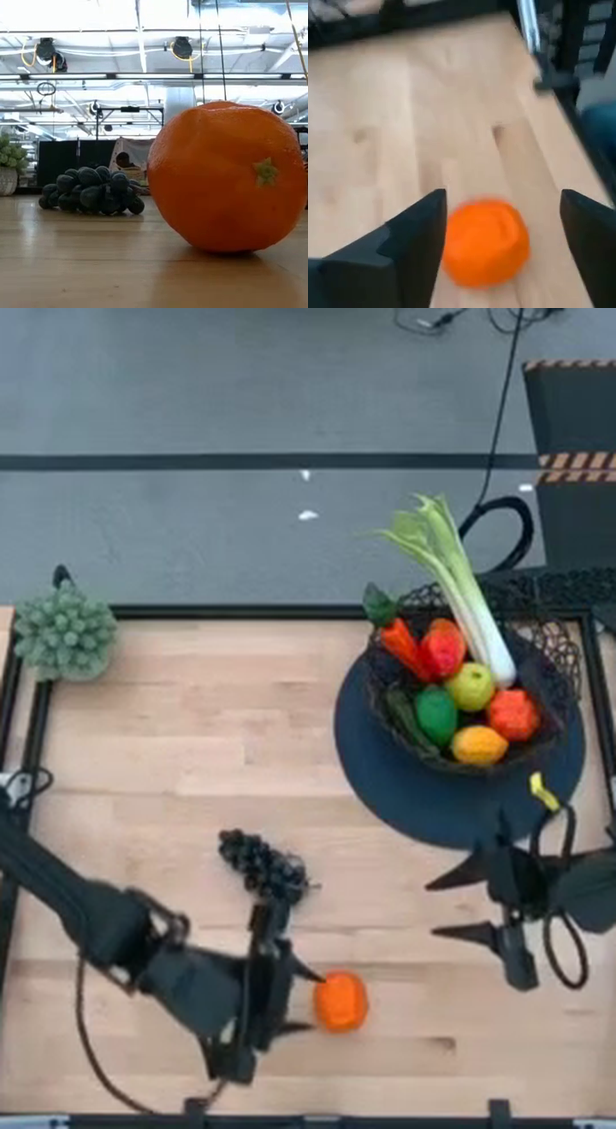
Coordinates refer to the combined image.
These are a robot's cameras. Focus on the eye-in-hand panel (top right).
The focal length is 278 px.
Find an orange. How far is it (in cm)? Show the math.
Pixel: (486, 241)
Edge pixels: (486, 199), (486, 287)
Size in pixels = 287 − 199 = 88 px
True size ≈ 6.4 cm
Depth = focal length × true size / size in pixels = 278 × 6.4 / 88 = 20.2 cm
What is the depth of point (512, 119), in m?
0.345
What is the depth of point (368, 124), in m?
0.361
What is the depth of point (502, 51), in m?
0.424
